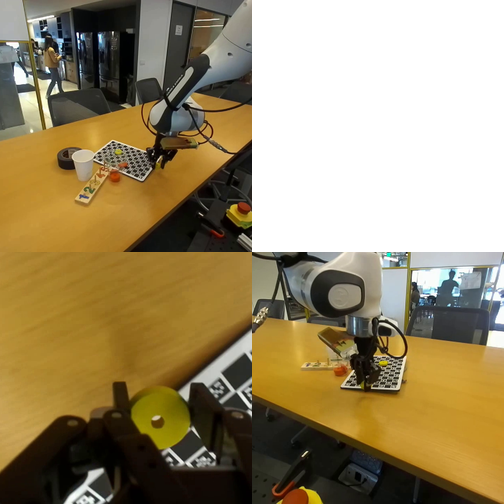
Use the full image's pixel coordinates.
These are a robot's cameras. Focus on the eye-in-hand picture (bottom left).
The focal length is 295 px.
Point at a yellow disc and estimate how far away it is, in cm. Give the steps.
Position in the image: (158, 435)
Edges: (139, 391), (183, 438)
Size in pixels = √((183 - 139)² + (438 - 391)²) = 64 px
Actual size ≈ 3.7 cm
Distance = focal length × actual size / size in pixels = 295 × 3.7 / 64 = 17.1 cm
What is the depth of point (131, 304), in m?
0.181
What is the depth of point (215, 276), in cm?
18.1
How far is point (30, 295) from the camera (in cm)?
17.3
